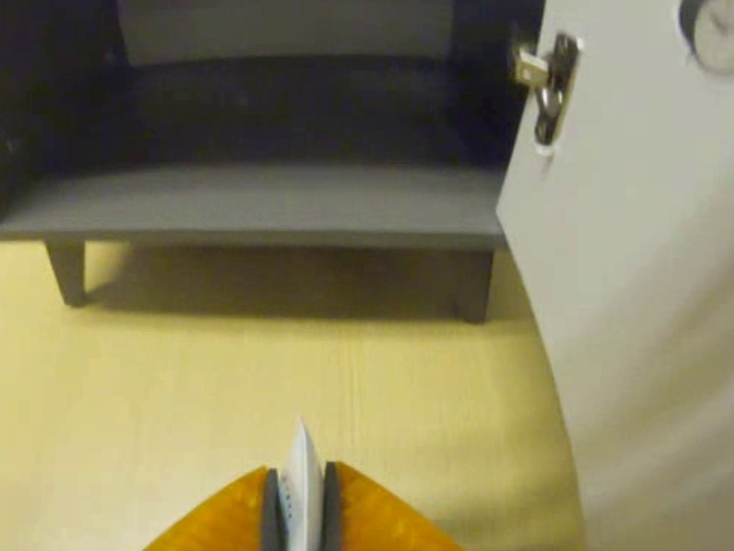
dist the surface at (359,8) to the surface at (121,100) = 10.1 inches.
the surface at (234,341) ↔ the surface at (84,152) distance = 8.5 inches.
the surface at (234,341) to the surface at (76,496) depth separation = 4.1 inches.
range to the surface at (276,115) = 14.5 inches.
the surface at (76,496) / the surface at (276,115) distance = 14.4 inches.
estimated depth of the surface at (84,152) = 13.1 inches.
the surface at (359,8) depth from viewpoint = 16.6 inches.
